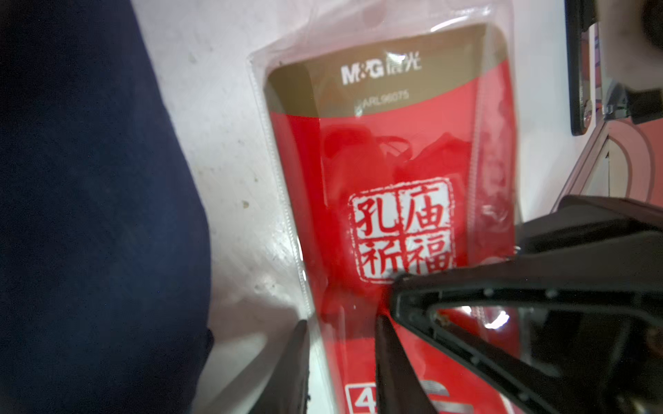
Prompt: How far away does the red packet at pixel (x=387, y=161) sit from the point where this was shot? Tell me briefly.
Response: 83 millimeters or so.

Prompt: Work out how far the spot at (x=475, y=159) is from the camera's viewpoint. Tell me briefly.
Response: About 83 millimeters from the camera.

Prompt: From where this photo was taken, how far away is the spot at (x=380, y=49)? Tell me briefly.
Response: Estimated at 76 millimeters.

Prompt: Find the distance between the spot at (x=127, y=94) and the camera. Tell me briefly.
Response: It's about 58 millimeters away.

